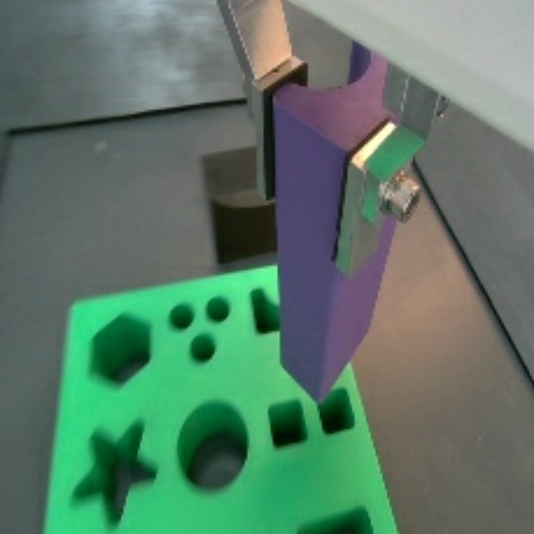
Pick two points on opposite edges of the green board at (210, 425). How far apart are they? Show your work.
Actual size ≈ 23.4 cm
Edges: (57, 425), (367, 425)
Size in pixels = 367 - 57 = 310 px
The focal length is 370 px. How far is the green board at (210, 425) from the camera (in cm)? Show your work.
Depth = focal length · actual size / size in pixels = 370 · 23.4 / 310 = 27.9 cm
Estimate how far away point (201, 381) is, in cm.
29.4
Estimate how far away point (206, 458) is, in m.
0.309
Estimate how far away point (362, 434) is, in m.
0.281
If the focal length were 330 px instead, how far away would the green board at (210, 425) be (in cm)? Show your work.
Depth = focal length · actual size / size in pixels = 330 · 23.4 / 310 = 24.9 cm
